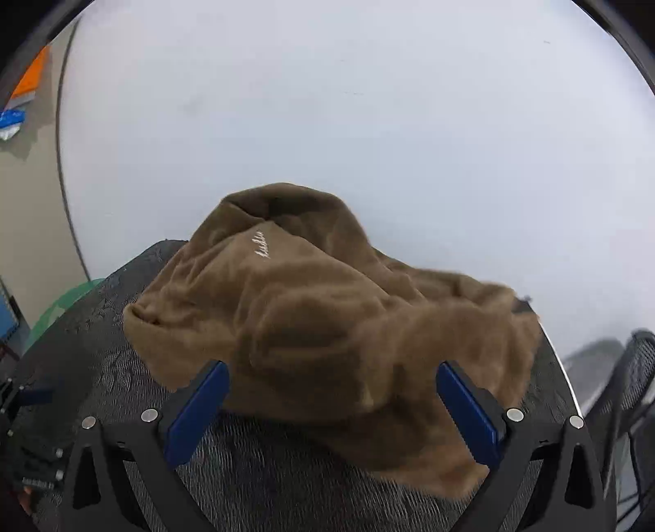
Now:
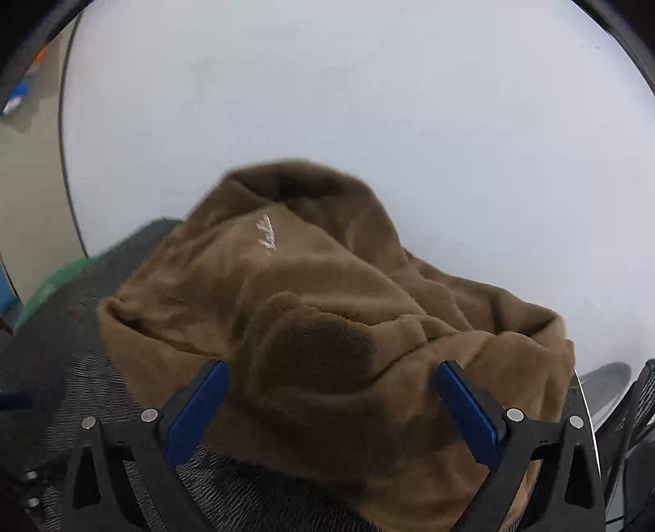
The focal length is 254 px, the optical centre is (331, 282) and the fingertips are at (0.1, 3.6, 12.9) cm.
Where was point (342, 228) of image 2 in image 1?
[321, 236]
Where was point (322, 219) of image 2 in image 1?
[305, 230]
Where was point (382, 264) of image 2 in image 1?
[355, 262]
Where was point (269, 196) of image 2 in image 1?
[261, 216]
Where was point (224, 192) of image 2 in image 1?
[223, 214]
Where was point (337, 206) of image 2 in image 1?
[316, 219]
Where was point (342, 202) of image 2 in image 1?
[319, 216]
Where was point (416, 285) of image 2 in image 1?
[384, 277]
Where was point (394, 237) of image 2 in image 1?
[364, 240]
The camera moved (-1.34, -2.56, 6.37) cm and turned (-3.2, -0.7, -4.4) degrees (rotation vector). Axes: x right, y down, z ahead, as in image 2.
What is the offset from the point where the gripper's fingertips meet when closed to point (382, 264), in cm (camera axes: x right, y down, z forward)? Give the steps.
Match in image 1: (355, 262)
Lens distortion: too large to triangulate
Depth by eye ≈ 23.3 cm
Right of the camera = (x - centre x) * depth / focal length = (382 - 331) * 23.3 / 254 = 4.7 cm
Down from the camera = (y - centre y) * depth / focal length = (264 - 282) * 23.3 / 254 = -1.7 cm
From the fingertips = (right, down, depth) - fingertips = (4.7, -1.7, 23.3) - (0.1, 3.6, 12.9) = (4.6, -5.3, 10.4) cm
Between the fingers? no
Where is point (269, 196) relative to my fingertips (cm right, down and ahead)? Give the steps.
Match in image 1: (261, 216)
Lens distortion: small
With the camera's turn undone = (261, 216) rotated by (3.2, 0.7, 4.4) degrees = (269, 196)
Shift in x = 269 - 269 = 0 px, too small to triangulate
Depth by eye ≈ 26.2 cm
Right of the camera ≈ -6.8 cm
Down from the camera ≈ -9.5 cm
From the fingertips = (right, down, depth) - fingertips = (-6.8, -9.5, 26.2) - (0.1, 3.6, 12.9) = (-6.9, -13.1, 13.3) cm
Between the fingers? no
